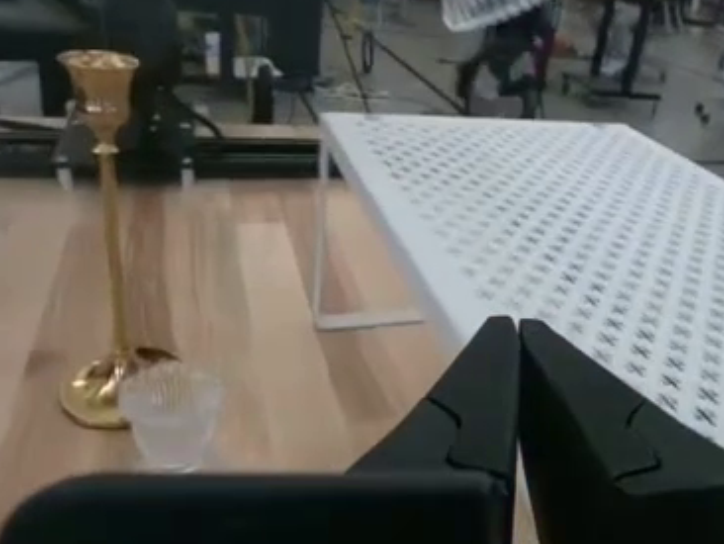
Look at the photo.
Q1. Camera distance of the gold holder at (101, 70)?
A1. About 0.285 m.

Q2. How far are you from the cup at (171, 396)? Measure from the fingertips.
A2. Distance is 0.193 m.

Q3. What planar nudge makes the fingers point straight at the gold holder at (101, 70)?
A3. 0.169 m left and 0.025 m up to line up with the gold holder at (101, 70).

